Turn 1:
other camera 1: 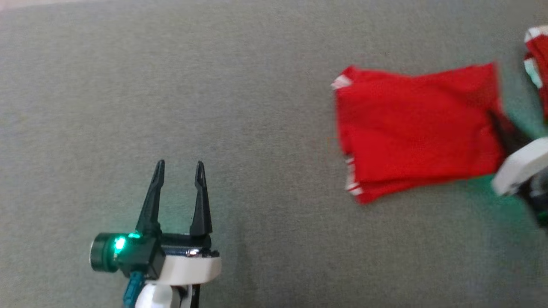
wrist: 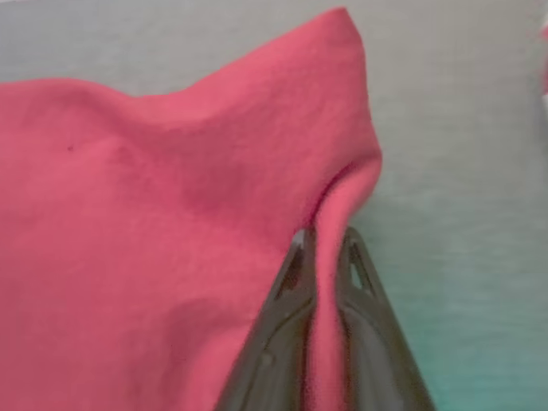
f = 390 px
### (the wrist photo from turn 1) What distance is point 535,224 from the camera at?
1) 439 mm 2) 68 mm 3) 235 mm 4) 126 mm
4)

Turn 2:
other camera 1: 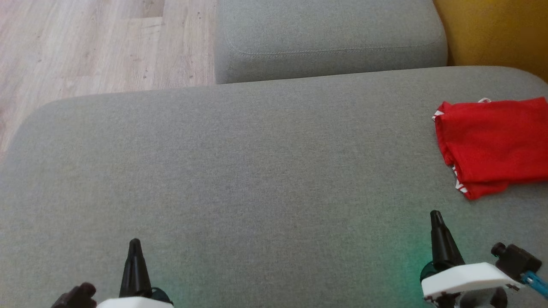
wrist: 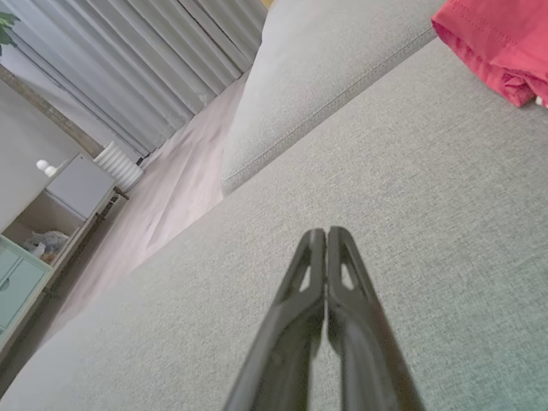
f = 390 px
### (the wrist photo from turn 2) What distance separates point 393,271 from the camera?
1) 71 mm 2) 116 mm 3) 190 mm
3)

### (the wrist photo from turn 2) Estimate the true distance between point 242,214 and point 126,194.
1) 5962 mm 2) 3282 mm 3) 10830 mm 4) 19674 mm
2)

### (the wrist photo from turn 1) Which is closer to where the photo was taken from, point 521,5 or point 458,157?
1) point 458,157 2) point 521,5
1)

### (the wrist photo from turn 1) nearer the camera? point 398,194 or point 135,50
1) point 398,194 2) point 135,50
1)

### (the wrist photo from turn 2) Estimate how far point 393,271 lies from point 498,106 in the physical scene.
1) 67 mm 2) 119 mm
2)

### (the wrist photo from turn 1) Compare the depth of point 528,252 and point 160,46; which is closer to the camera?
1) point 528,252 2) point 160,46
1)

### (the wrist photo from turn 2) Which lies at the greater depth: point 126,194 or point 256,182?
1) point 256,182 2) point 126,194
2)

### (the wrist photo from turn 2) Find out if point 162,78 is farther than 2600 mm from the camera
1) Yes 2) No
1)

